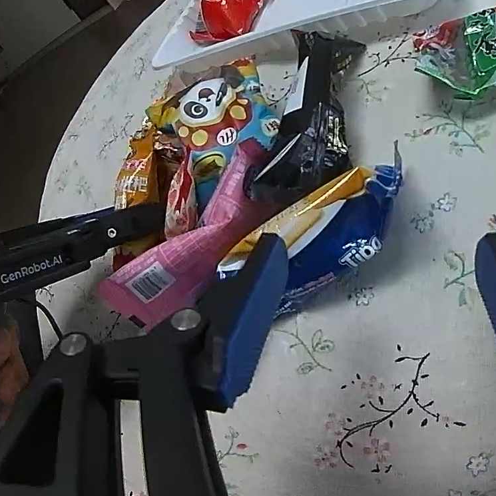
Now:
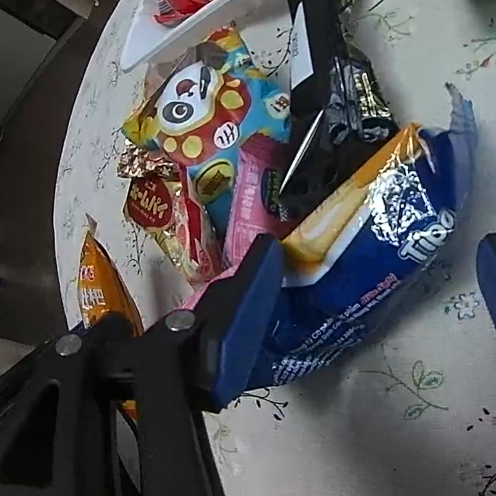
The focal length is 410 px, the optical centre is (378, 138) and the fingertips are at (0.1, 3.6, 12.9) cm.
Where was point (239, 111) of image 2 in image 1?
[241, 122]
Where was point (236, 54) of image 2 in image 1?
[249, 81]
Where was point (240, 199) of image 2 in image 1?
[227, 179]
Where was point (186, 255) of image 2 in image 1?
[170, 209]
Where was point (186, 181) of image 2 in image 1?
[188, 160]
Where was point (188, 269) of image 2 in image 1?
[169, 220]
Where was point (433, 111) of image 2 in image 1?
[381, 159]
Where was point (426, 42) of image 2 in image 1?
[391, 108]
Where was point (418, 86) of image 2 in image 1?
[375, 139]
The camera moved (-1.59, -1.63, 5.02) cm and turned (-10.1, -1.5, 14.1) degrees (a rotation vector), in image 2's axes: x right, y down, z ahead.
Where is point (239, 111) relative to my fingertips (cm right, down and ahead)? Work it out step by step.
In image 1: (241, 122)
Lens distortion: too large to triangulate
Estimated depth ≈ 14.7 cm
Right of the camera ≈ -5.2 cm
Down from the camera ≈ -1.0 cm
From the fingertips = (right, down, depth) - fingertips = (-5.2, -1.0, 14.7) - (0.1, 3.6, 12.9) = (-5.3, -4.6, 1.8) cm
Between the fingers? no
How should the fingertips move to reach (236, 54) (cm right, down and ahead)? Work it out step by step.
In image 1: (249, 81)
Lens distortion: too large to triangulate
Estimated depth ≈ 15.9 cm
Right of the camera ≈ -5.9 cm
Down from the camera ≈ -3.4 cm
From the fingertips = (right, down, depth) - fingertips = (-5.9, -3.4, 15.9) - (0.1, 3.6, 12.9) = (-6.0, -7.0, 3.0) cm
Between the fingers? no
